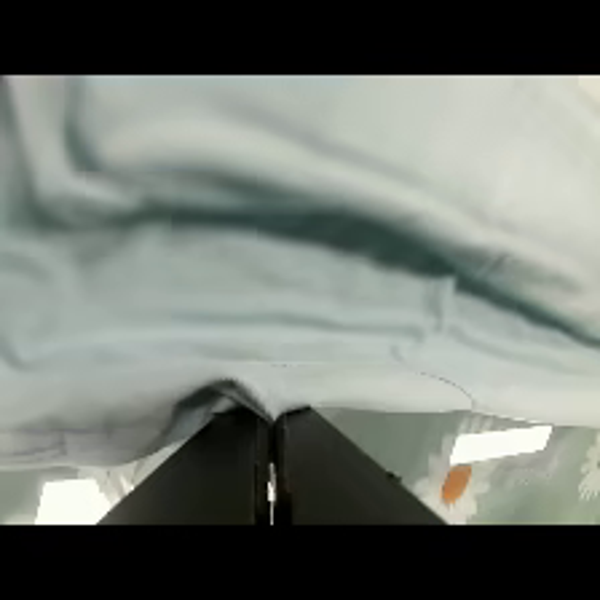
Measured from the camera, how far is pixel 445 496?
515mm

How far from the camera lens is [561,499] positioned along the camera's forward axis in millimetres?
659

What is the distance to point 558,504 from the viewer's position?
0.66m

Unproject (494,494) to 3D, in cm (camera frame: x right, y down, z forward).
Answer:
(18.9, 16.2, 56.6)

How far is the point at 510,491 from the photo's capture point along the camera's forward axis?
0.58 metres

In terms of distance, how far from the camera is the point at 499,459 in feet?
1.80

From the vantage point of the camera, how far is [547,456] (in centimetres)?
60.6

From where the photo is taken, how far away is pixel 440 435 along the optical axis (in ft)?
1.58

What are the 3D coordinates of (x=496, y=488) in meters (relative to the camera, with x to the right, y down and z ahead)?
(0.191, 0.157, 0.565)

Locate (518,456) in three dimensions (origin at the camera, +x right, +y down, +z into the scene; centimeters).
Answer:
(21.1, 13.0, 57.0)

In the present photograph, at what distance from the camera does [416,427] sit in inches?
18.05

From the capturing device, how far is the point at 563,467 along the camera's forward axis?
63.6cm
